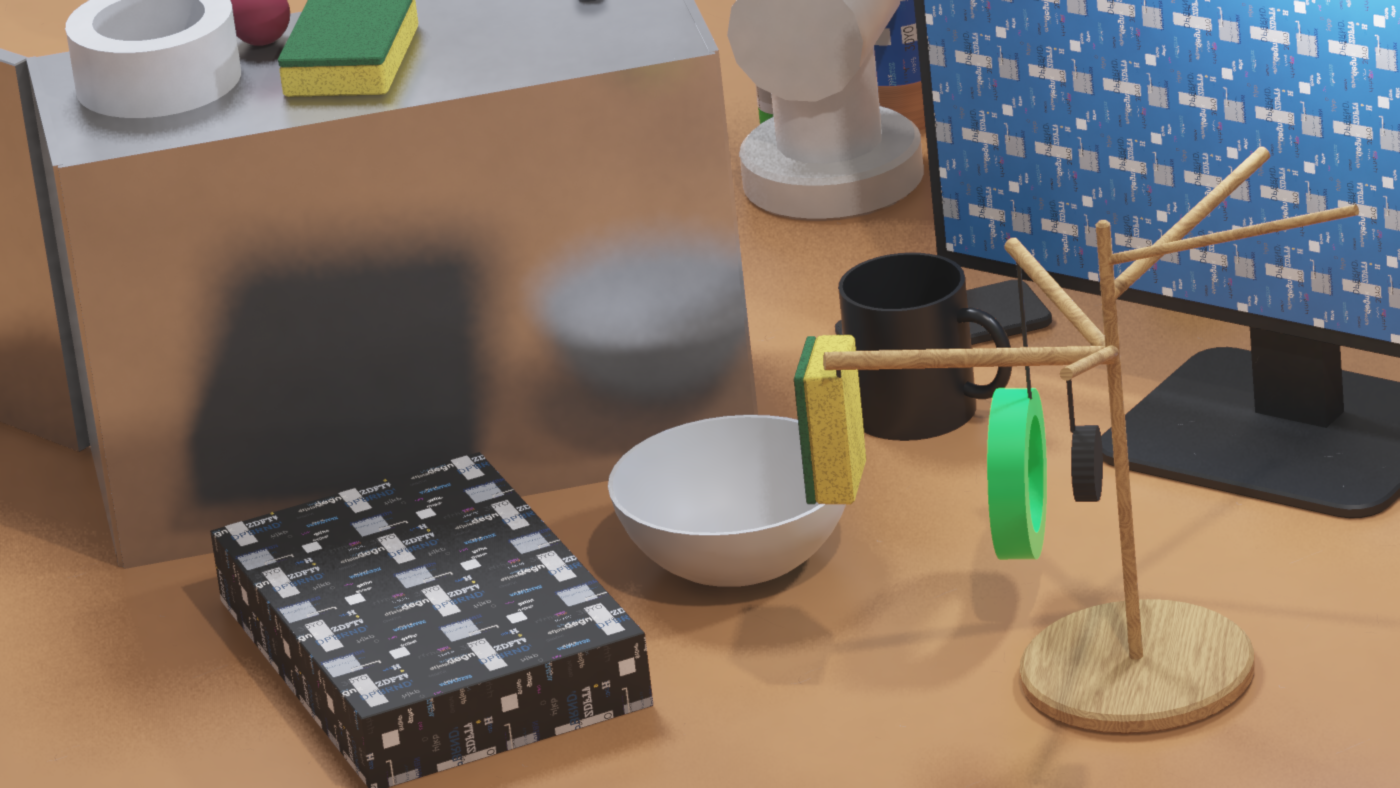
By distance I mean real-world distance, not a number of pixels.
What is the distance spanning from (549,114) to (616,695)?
410mm

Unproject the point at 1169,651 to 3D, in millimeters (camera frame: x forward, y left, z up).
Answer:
(3968, -298, -163)

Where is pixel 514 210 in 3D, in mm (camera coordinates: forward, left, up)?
(4165, 124, 122)

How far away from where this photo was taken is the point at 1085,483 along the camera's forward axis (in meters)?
3.677

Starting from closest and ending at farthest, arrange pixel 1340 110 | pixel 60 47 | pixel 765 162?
pixel 1340 110
pixel 765 162
pixel 60 47

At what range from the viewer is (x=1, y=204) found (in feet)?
14.169

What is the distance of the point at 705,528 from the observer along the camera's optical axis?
4.185 m

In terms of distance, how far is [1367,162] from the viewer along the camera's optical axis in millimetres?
4082

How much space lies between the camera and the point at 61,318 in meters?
4.333

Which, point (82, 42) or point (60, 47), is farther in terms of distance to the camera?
point (60, 47)

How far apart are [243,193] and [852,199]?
2.020ft

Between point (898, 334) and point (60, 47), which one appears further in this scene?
point (60, 47)

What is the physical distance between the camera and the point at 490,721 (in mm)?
3953

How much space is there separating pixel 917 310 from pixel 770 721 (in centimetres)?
38.8

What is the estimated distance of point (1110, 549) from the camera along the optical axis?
13.512 ft

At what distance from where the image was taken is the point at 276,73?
418.4cm

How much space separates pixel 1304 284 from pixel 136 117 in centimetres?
78.3
